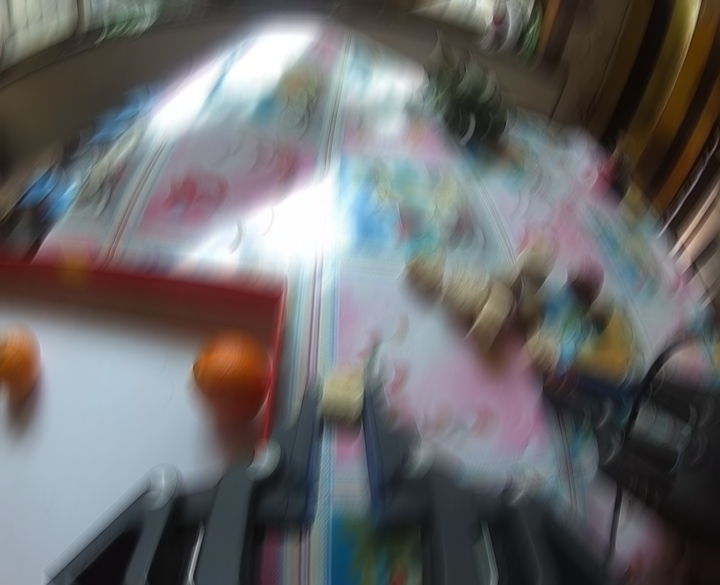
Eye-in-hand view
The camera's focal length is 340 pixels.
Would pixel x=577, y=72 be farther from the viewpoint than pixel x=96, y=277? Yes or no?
Yes.
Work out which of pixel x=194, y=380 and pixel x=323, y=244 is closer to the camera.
Pixel x=194, y=380.
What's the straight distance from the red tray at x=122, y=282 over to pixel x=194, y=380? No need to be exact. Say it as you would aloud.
Four inches.
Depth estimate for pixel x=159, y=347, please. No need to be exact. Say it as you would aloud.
Six inches.
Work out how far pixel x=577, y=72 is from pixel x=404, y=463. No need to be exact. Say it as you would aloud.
Sixty-six inches.
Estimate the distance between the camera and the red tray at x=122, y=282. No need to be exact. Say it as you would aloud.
Six inches.
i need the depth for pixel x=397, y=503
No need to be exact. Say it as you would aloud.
Three inches.
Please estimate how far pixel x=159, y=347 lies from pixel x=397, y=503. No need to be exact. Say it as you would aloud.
Six inches.
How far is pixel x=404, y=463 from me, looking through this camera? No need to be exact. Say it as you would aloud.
Three inches.
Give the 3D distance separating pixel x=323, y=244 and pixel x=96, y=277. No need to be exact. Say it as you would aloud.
Six inches.
